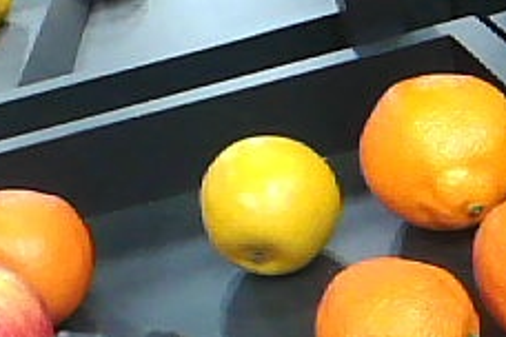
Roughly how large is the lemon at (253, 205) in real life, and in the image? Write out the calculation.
Actual size ≈ 8.4 cm
Edge pixels: (200, 205), (340, 205)
Size in pixels = 340 - 200 = 140 px
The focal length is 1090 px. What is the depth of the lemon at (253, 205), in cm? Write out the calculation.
Distance = focal length · actual size / size in pixels = 1090 · 8.4 / 140 = 65.4 cm
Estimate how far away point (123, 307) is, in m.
0.70
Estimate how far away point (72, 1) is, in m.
1.26
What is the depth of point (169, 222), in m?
0.78
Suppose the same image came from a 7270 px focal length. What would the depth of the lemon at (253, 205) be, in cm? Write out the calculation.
Distance = focal length · actual size / size in pixels = 7270 · 8.4 / 140 = 436.2 cm
